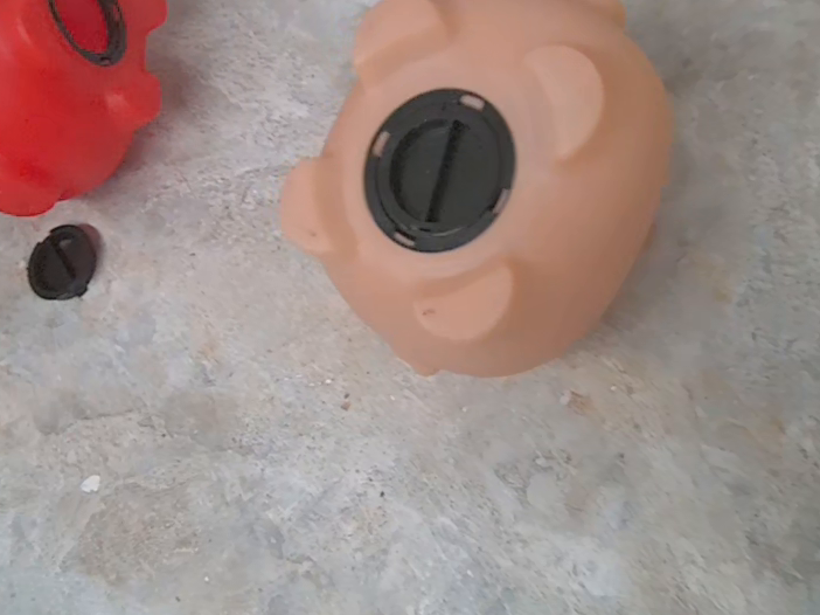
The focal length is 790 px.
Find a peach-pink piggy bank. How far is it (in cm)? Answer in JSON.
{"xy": [478, 177], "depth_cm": 21.8}
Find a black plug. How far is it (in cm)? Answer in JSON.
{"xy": [65, 264], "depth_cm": 37.3}
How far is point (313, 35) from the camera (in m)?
0.374
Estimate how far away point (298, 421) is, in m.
0.314
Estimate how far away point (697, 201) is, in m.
0.288
